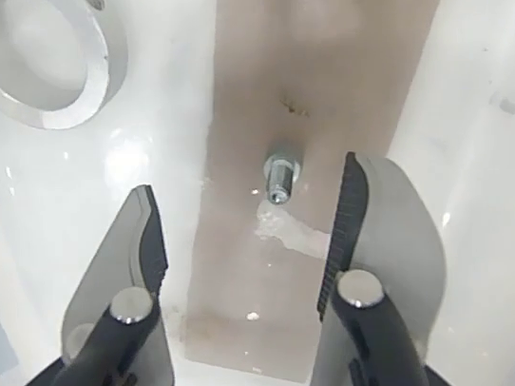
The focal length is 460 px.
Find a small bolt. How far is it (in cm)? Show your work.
Location: (280, 178)
Edge pixels: (282, 152), (282, 204)
Size in the image = 204 - 152 = 52 px
Real size ≈ 1.8 cm
Depth = focal length * real size / size in the image = 460 * 1.8 / 52 = 15.9 cm
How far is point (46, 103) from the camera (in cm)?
14.4
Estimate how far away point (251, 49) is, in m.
0.133
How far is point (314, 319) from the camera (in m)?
0.201
